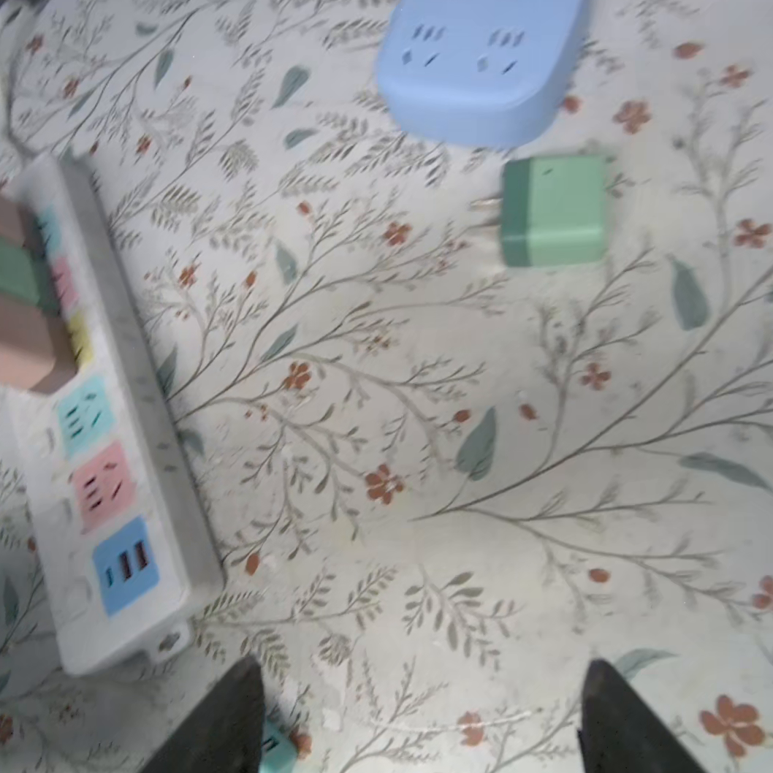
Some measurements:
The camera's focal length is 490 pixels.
(1) If a loop walks image rows from top to bottom, which of the green plug or the blue socket cube at (x=483, y=58) does it hit first?
Solution: The blue socket cube
(2) Which edge of the green plug, right or left as the camera sees it, should a person grab to hold it at the end nearest the gripper?
Solution: Left
(3) If the camera turned away from the green plug by mistake, from which edge of the view would the green plug leave, left or right?
Solution: Right
